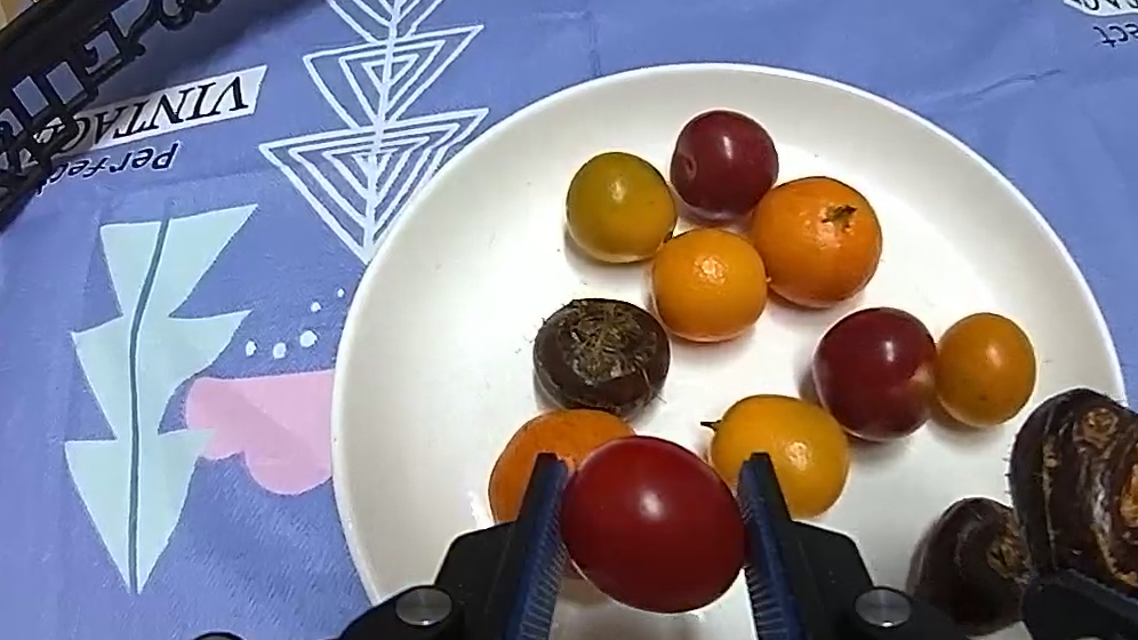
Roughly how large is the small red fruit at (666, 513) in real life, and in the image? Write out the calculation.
Real size: about 2.6 cm
Edges: (595, 585), (711, 468)
Size in the image = sqrt((711 - 595)^2 + (585 - 468)^2) = 165 px
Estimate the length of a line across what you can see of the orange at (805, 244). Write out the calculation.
Real size: about 4.0 cm
Edges: (763, 262), (875, 215)
Size in the image = sqrt((875 - 763)^2 + (262 - 215)^2) = 121 px
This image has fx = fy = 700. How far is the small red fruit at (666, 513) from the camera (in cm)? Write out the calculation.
Depth = focal length * real size / size in the image = 700 * 2.6 / 165 = 11.0 cm
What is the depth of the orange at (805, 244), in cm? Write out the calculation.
Depth = focal length * real size / size in the image = 700 * 4.0 / 121 = 23.1 cm
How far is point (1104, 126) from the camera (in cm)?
29.6
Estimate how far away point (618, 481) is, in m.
0.104
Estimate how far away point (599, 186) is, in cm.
22.2
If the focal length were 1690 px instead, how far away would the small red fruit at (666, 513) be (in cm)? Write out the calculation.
Depth = focal length * real size / size in the image = 1690 * 2.6 / 165 = 26.6 cm
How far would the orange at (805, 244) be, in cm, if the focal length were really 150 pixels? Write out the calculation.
Depth = focal length * real size / size in the image = 150 * 4.0 / 121 = 5.0 cm
